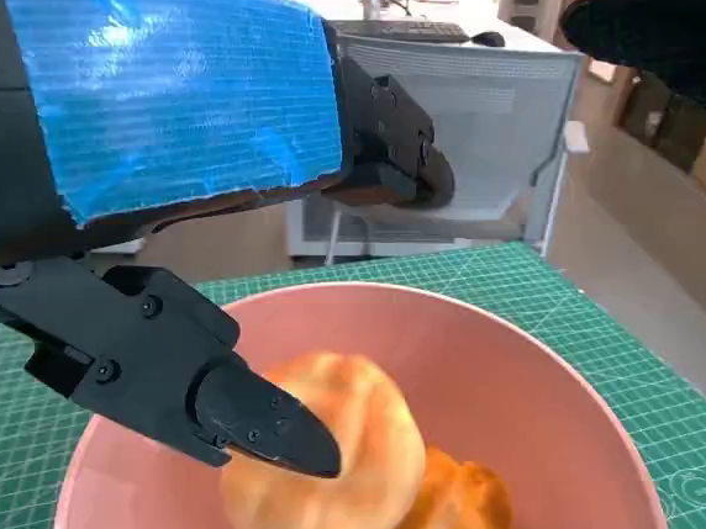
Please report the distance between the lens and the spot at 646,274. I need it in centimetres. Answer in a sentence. The distance from the camera to the spot at 646,274 is 184.7 cm.
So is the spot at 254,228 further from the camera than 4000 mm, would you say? No.
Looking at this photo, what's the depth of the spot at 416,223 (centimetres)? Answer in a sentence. The spot at 416,223 appears at a camera distance of 121.3 cm.
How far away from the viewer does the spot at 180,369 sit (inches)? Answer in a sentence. From where the picture was taken, the spot at 180,369 is about 3.4 in away.
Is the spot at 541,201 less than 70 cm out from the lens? No.
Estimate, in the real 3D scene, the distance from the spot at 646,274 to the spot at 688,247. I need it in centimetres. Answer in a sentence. The spot at 646,274 and the spot at 688,247 are 35.3 cm apart.
